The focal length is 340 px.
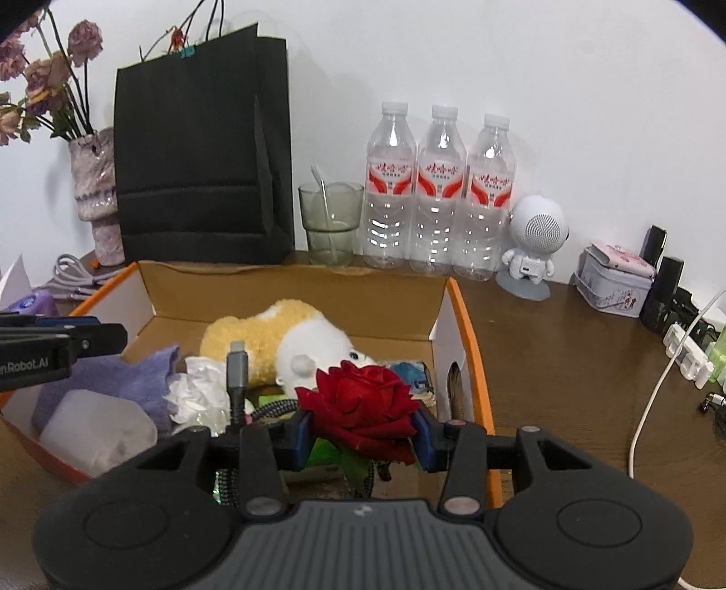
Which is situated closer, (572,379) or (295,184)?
(572,379)

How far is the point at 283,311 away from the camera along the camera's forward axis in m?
0.251

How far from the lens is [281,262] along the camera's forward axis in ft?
1.491

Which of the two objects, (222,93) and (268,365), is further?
(222,93)

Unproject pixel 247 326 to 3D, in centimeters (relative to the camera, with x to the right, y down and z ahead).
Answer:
(-8.6, 0.0, 24.0)

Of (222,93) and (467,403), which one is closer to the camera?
(467,403)

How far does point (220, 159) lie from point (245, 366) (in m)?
0.302

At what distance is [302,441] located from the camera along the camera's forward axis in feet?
0.324

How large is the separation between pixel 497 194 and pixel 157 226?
18.00 inches

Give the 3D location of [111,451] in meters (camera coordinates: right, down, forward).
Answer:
(-0.140, 0.069, 0.139)

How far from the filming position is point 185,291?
316 mm

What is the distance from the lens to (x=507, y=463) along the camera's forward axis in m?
0.088

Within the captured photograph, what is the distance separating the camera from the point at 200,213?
1.254ft

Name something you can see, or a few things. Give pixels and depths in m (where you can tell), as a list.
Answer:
- grey braided cable plug (236, 363)
- red artificial rose (363, 399): 0.121 m

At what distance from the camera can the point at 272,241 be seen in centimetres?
41.3

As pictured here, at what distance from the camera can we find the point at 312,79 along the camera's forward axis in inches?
14.47

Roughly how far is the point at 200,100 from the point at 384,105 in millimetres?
227

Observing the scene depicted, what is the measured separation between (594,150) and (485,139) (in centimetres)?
17.6
